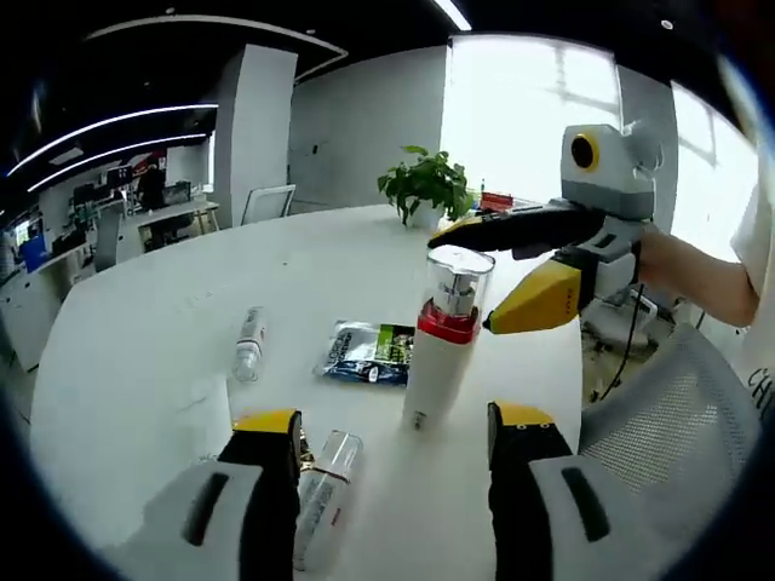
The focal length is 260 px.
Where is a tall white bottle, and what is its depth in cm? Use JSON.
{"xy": [438, 351], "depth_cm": 15.5}
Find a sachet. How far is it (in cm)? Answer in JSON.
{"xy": [367, 351], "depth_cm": 30.5}
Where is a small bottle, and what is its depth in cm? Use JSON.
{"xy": [248, 343], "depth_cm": 26.0}
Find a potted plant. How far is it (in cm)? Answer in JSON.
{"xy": [424, 184], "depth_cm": 88.0}
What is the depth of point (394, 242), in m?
0.772
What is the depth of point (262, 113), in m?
2.000
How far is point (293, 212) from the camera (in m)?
3.564
